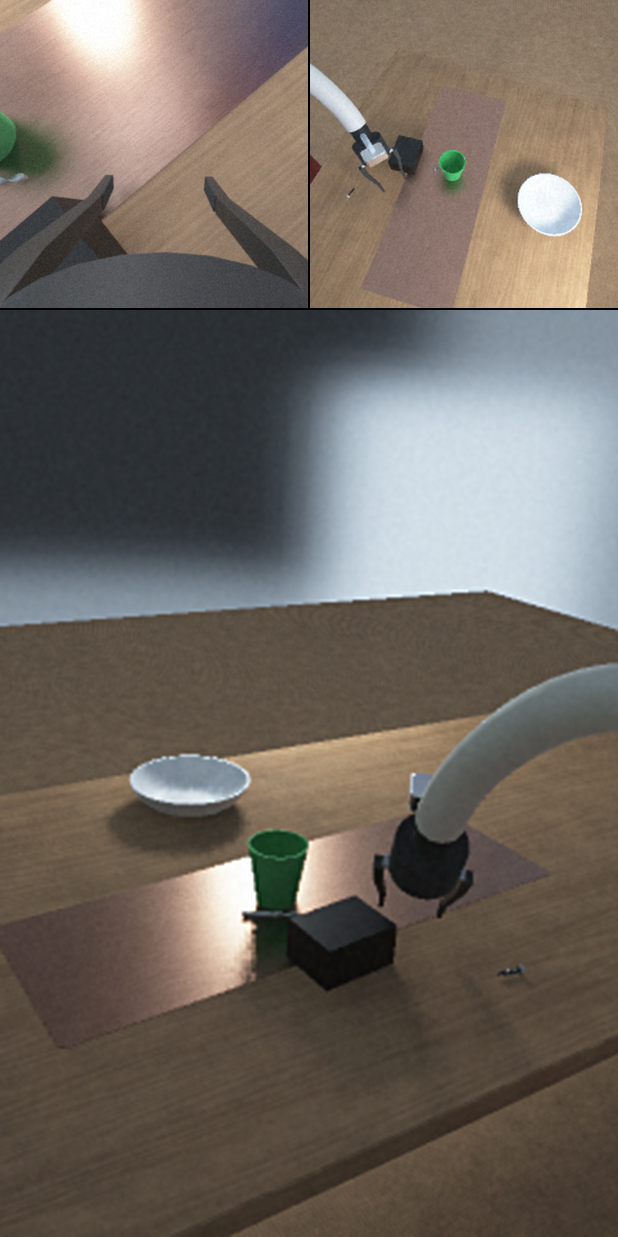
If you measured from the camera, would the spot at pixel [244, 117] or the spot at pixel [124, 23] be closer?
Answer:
I'd say the spot at pixel [244, 117].
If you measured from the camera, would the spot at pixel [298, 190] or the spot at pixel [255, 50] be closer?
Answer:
I'd say the spot at pixel [298, 190].
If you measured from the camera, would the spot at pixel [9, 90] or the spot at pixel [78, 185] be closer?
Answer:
I'd say the spot at pixel [78, 185].
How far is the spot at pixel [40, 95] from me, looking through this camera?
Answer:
Roughly 21.0 centimeters.
